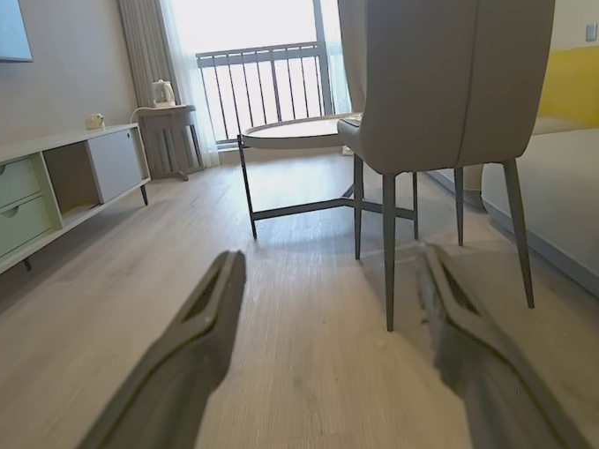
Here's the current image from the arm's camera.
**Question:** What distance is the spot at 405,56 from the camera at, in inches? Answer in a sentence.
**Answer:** From where the picture was taken, the spot at 405,56 is about 34.1 in away.

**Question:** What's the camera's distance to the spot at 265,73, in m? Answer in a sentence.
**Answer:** From where the picture was taken, the spot at 265,73 is about 3.894 m away.

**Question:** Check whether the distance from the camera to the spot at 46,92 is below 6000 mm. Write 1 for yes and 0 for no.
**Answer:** 1

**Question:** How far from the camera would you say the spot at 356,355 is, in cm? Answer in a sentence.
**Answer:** From where the picture was taken, the spot at 356,355 is about 103.9 cm away.

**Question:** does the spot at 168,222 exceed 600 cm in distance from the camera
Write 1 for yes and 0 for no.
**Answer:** 0

